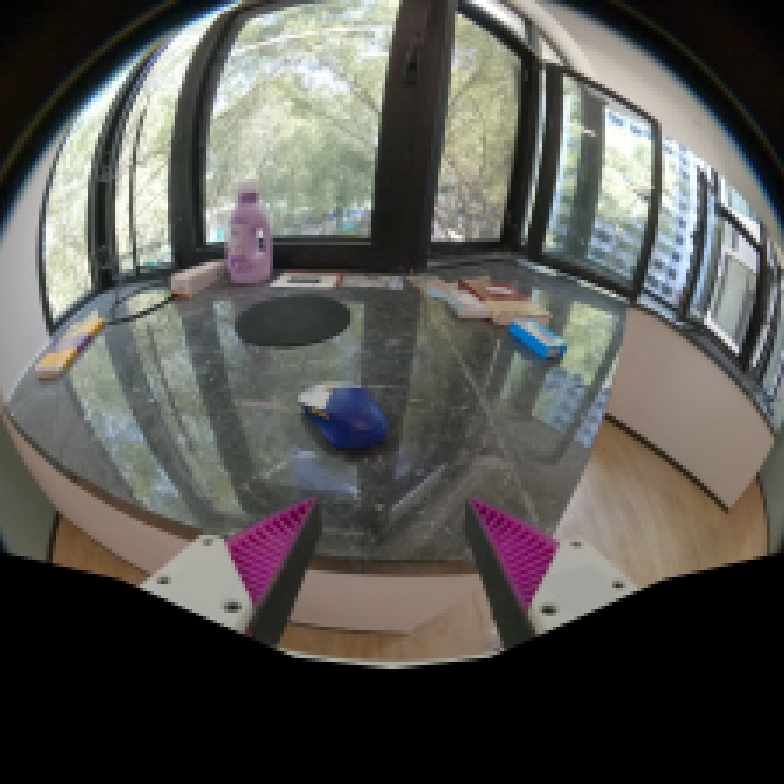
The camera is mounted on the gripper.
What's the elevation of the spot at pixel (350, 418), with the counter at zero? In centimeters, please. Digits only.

3.2

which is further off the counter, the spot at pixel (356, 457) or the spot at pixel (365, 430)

spot at pixel (365, 430)

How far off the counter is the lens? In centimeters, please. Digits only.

24.4

